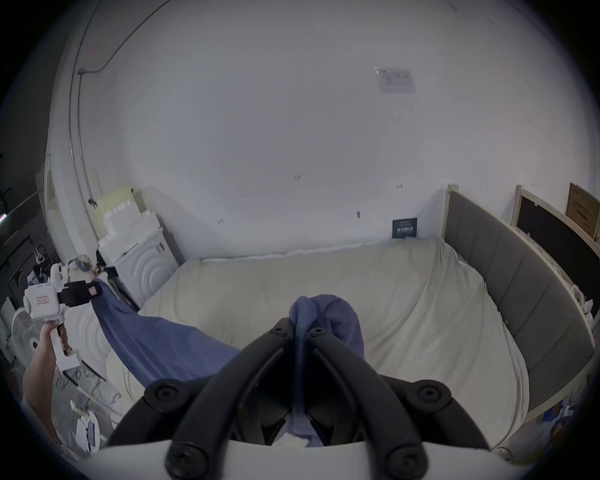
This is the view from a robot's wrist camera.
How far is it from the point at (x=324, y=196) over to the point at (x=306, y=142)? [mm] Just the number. 336
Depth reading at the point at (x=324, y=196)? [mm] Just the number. 1089
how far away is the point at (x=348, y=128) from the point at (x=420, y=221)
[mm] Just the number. 740
